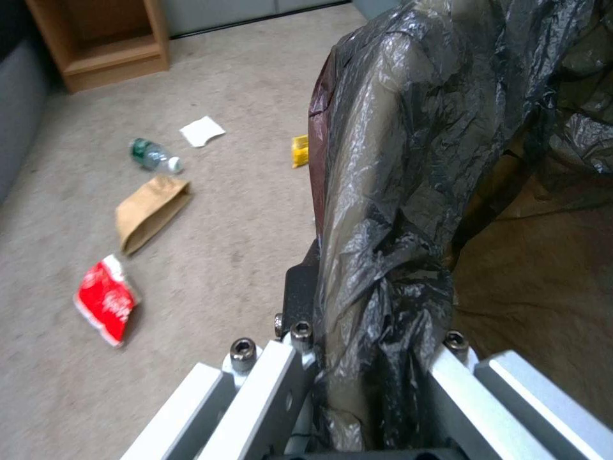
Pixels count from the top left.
Report the longest visible dimension of the green bottle.
16.3 centimetres or so.
how far between the green bottle and the red wrapper
roughly 39.2 centimetres
Camera-wise, the brown bag or the red wrapper, which is closer?
That's the red wrapper.
Can you measure the brown bag to the white scrap?
33.6 centimetres
